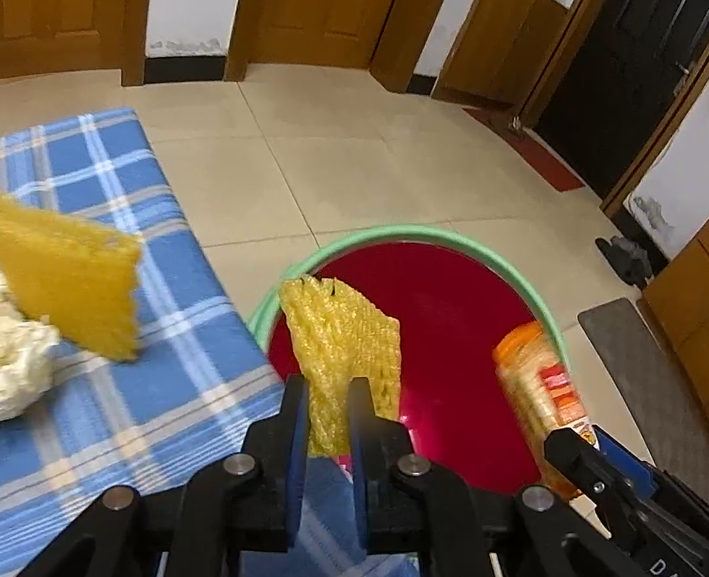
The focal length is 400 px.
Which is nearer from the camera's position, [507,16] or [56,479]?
[56,479]

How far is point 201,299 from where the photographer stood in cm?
20.2

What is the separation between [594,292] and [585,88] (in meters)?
1.483

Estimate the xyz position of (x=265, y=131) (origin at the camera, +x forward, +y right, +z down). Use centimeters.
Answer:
(133.5, -31.6, -56.7)

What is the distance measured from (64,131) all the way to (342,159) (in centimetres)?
117.0

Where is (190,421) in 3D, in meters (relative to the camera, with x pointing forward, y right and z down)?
(0.161, -0.073, 0.060)

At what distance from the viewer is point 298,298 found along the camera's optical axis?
5.30 inches

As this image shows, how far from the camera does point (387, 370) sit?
0.134m

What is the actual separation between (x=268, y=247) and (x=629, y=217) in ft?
6.406

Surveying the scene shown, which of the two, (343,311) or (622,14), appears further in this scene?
(622,14)

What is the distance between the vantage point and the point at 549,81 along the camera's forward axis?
2.092 metres

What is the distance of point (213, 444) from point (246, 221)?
93.9 cm

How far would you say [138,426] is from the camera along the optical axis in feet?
0.495

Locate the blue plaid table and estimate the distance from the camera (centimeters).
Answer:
(93,161), 24.2 centimeters

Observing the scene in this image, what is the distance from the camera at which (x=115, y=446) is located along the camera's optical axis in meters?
0.141

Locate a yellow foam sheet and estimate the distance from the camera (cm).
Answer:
[67, 284], 12.3 cm

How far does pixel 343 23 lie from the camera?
172.8 cm

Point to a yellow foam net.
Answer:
(341, 343)

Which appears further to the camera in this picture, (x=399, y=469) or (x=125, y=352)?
(x=125, y=352)

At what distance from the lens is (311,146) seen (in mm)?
1356

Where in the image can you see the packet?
[539, 382]
